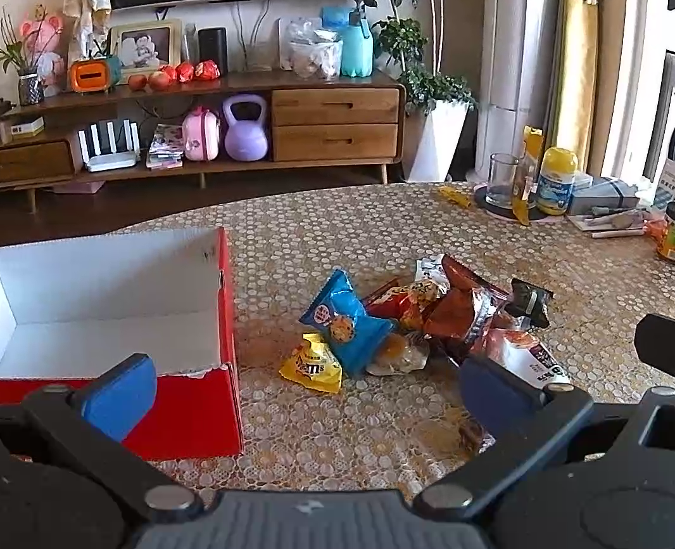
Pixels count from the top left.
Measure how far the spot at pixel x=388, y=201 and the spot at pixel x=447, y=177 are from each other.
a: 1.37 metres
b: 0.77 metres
a
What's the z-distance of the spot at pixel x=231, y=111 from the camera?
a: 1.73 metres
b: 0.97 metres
a
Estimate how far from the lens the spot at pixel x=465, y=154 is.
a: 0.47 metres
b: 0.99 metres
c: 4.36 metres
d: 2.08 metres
d
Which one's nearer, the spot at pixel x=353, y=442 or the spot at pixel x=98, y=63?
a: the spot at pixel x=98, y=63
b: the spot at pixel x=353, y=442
b
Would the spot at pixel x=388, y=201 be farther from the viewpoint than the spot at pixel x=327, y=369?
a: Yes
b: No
a
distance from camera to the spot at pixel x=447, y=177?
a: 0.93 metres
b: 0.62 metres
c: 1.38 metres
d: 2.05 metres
d
